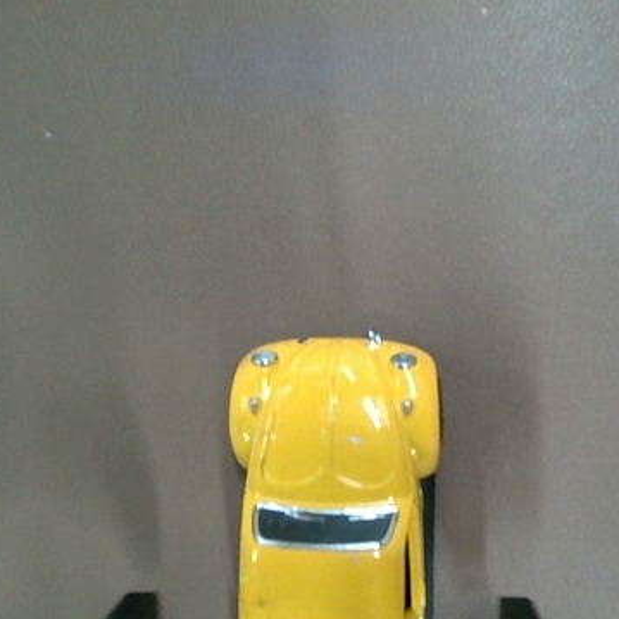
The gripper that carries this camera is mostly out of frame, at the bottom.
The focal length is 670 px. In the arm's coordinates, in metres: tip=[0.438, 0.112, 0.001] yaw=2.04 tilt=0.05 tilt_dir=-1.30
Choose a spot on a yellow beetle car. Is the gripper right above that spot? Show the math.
Yellow beetle car: at (335, 561)
Where the gripper would land: (334, 617)
Offset right in the image ≈ 0.004 m
Offset up in the image ≈ 0.027 m
Image right, in the arm's axes = (cos(yaw), sin(yaw)) = (cos(2.04), sin(2.04)) = (-0.452, 0.892)
Image up, in the arm's axes = (-sin(yaw), cos(yaw)) = (-0.892, -0.452)
Move = offset right × image right + offset up × image up = 0.004 × (-0.452, 0.892) + 0.027 × (-0.892, -0.452) = (-0.026, -0.009) m
Target = tip + move = (0.438, 0.112) + (-0.026, -0.009) = (0.412, 0.103) m
Distance to move = √((-0.026)² + (-0.009)²) = 0.028 m
Lined up (within 0.02 m)? 0.028 ≥ 0.02, so no
